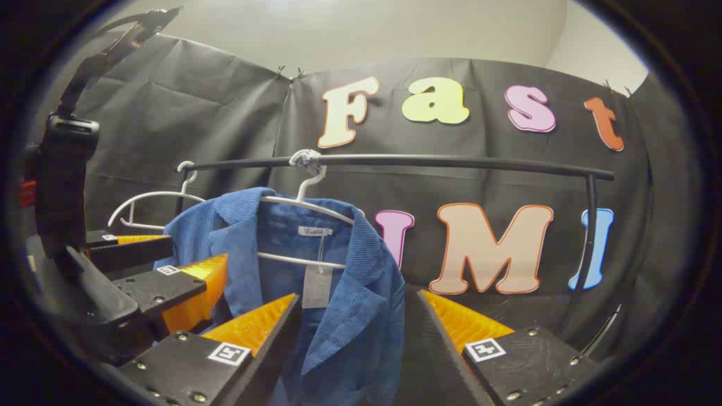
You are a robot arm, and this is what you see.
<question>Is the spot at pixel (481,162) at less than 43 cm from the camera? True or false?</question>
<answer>true</answer>
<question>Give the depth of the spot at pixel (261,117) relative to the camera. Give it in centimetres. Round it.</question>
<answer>Around 91 cm.</answer>
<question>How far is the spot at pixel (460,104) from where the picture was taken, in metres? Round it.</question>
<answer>That's 0.71 m.</answer>
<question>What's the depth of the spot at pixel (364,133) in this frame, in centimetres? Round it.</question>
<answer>About 82 cm.</answer>
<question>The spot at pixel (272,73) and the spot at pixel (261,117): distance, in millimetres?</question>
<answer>About 386 mm apart.</answer>
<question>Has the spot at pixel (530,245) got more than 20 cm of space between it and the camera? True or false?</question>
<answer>true</answer>
